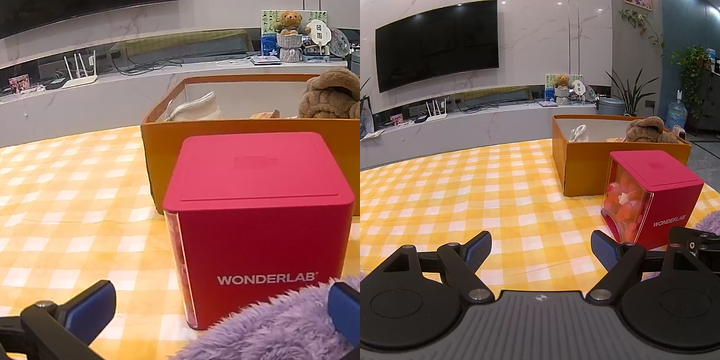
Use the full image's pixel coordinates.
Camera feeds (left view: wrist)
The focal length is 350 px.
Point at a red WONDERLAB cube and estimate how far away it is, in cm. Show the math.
Pixel: (256, 233)
Edge pixels: (171, 239), (354, 197)
Span in pixels = √((354 - 171)² + (239 - 197)²) = 188 px
Real span ≈ 11.8 cm
Depth = focal length × real span / span in pixels = 350 × 11.8 / 188 = 22.0 cm
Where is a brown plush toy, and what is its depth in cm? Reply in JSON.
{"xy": [335, 94], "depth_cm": 37.8}
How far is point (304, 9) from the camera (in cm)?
176.1
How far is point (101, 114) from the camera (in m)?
1.812
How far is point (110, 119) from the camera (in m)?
1.830
